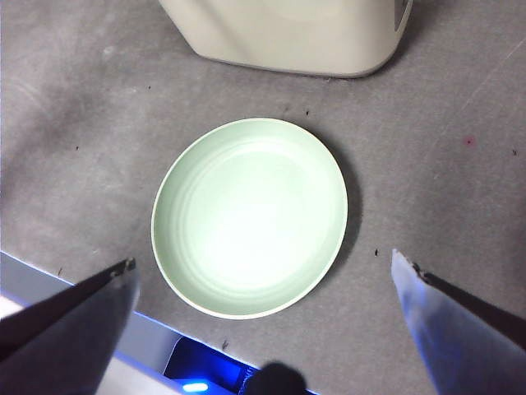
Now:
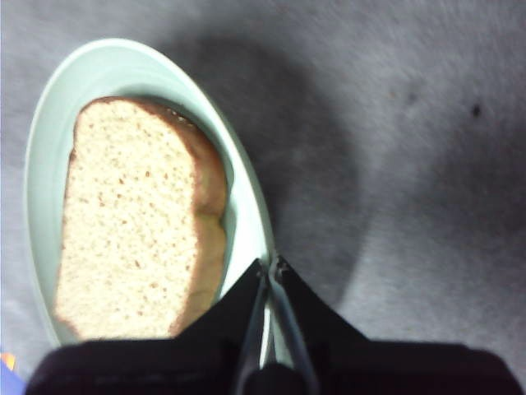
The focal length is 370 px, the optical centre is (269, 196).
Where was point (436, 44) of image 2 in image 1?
[295, 92]
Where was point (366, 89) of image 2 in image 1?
[270, 106]
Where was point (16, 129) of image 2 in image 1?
[74, 128]
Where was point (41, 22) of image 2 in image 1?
[106, 77]
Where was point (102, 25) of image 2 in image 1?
[147, 81]
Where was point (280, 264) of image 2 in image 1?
on the gripper
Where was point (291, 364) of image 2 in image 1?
on the gripper
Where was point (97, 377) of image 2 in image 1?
on the gripper
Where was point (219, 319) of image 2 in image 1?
on the gripper
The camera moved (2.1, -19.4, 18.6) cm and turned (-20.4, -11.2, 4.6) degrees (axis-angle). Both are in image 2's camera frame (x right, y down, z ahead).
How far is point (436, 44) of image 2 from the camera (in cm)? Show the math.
Same point in image 1: (295, 92)
Lens distortion: small
Corrected for the turn = (295, 92) rotated by (20.4, 11.2, -4.6) degrees = (366, -87)
Shift in y = -87 − 44 = -131 px
Pixels from centre = -87 − 196 = -283 px
Depth = (focal length × move down − pixels from centre × move ahead) / shift = (370 × (-19.4) − (-283) × 18.6) / (-131) = (-7178 − (-5263.8)) / (-131) = -1914.2 / (-131) = 14.6 cm
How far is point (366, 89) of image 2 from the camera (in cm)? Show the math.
Same point in image 1: (270, 106)
Lens distortion: small
Corrected for the turn = (270, 106) rotated by (20.4, 11.2, -4.6) degrees = (336, -61)
Shift in y = -61 − 89 = -150 px
Pixels from centre = -61 − 196 = -257 px
Depth = (focal length × move down − pixels from centre × move ahead) / shift = (370 × (-19.4) − (-257) × 18.6) / (-150) = (-7178 − (-4780.2)) / (-150) = -2397.8 / (-150) = 16.0 cm
